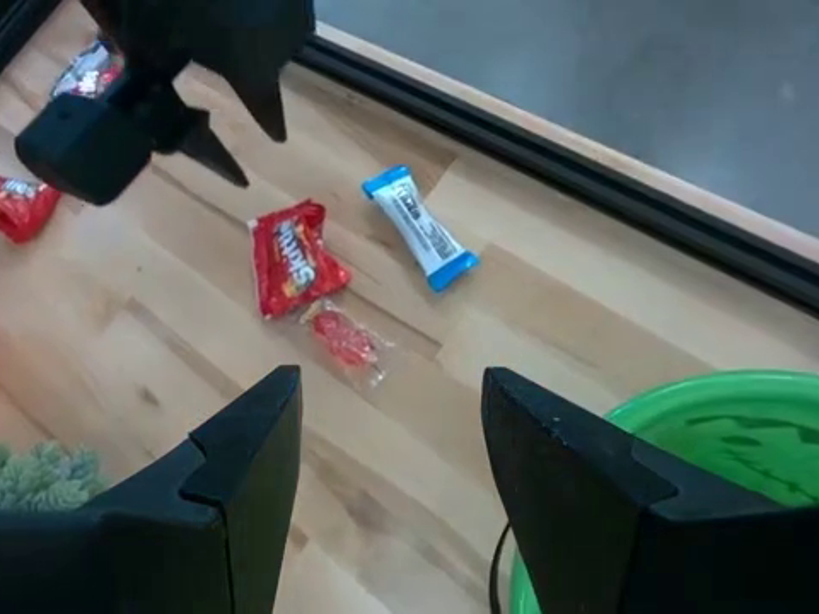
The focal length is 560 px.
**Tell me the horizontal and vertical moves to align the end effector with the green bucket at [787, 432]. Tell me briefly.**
155 millimeters to the right and 64 millimeters down.

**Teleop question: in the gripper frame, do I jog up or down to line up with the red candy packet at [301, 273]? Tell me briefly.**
It's down.

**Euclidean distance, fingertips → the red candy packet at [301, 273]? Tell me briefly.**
Around 271 millimeters, I'd say.

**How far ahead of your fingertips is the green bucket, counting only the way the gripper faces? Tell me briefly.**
Approx. 84 millimeters.

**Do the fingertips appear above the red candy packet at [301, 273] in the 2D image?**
No.

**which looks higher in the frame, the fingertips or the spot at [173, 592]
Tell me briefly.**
In the frame, the fingertips appear higher than the spot at [173, 592].

